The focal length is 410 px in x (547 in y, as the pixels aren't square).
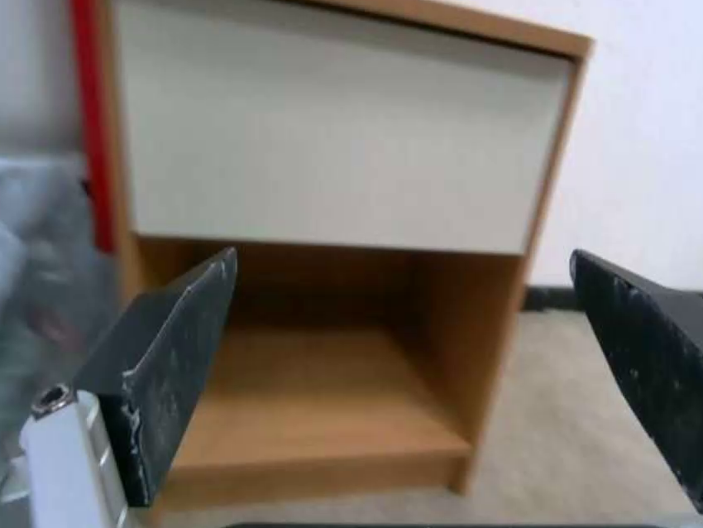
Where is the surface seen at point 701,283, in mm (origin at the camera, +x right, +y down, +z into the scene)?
(890, 37, 990)

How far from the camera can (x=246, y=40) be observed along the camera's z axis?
291 millimetres

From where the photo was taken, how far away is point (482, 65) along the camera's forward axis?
1.091 feet

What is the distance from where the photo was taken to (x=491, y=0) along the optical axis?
25.14 inches

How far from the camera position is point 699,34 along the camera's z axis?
73.3 cm

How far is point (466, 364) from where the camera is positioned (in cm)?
52.8

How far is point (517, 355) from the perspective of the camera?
2.570ft

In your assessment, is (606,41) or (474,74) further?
(606,41)

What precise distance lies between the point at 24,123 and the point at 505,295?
90.6cm

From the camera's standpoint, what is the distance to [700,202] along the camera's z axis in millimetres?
888

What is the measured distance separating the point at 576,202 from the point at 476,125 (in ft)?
1.926

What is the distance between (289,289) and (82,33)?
475 mm

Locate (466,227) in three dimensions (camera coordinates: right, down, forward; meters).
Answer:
(0.112, -0.027, 0.393)

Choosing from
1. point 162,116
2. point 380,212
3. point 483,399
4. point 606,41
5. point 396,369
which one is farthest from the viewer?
point 606,41

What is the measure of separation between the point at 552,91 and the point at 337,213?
8.28 inches

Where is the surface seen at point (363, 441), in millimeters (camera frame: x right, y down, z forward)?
(15, 161, 494)

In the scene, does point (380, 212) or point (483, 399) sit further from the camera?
point (483, 399)

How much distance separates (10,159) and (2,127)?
0.163 meters

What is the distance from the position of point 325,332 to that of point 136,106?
0.391 m

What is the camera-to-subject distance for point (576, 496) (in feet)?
1.877

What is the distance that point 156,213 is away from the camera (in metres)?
0.326

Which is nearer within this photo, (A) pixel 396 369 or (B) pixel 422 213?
(B) pixel 422 213

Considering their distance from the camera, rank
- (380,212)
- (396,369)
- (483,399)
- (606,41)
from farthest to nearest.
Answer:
(606,41) → (396,369) → (483,399) → (380,212)
